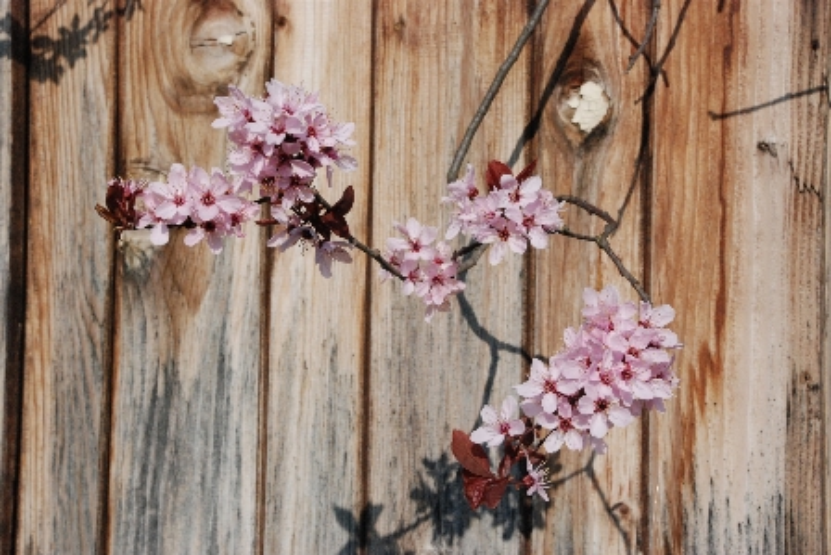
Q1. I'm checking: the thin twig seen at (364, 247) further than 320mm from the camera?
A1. Yes.

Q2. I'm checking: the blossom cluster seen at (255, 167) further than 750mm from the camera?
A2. No.

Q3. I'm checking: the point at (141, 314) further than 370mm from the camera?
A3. Yes.

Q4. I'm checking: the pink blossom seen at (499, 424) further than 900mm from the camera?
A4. No.

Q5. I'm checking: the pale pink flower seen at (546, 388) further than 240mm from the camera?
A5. Yes.

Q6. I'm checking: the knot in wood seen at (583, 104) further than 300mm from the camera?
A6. Yes.

